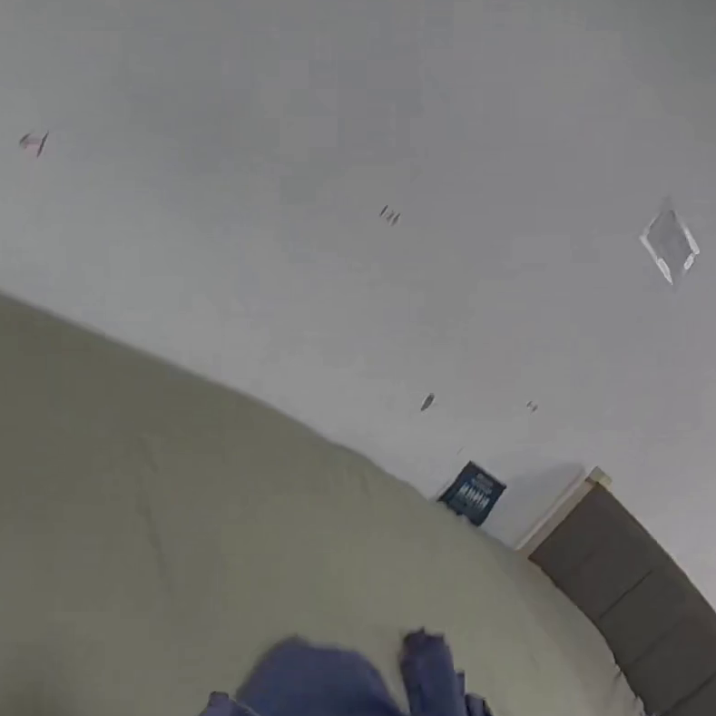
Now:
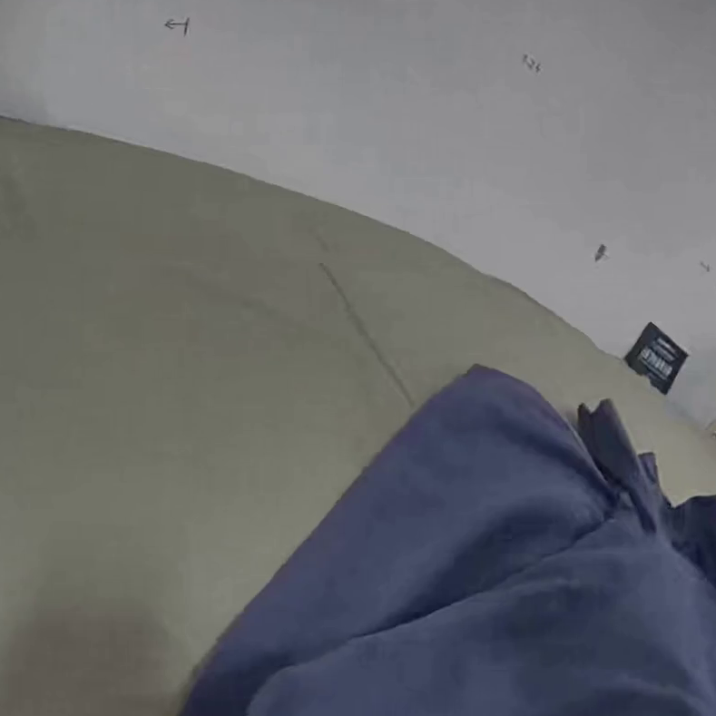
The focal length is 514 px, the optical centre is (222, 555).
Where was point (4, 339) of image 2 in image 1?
out of view
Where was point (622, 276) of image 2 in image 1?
[445, 418]
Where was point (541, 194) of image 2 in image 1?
[376, 347]
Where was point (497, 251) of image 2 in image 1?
[325, 403]
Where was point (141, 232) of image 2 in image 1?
out of view
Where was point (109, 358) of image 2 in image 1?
out of view
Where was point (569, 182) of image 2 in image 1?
[406, 335]
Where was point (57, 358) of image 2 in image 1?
out of view
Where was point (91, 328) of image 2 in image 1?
out of view
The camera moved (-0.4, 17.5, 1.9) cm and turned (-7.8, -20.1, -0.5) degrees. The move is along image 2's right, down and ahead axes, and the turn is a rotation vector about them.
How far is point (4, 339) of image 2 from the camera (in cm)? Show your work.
In image 1: out of view, so can't triangulate
Depth by eye ≈ 24.6 cm
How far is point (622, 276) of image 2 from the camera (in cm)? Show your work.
In image 1: (445, 418)
Lens distortion: too large to triangulate
Depth by eye ≈ 81.1 cm
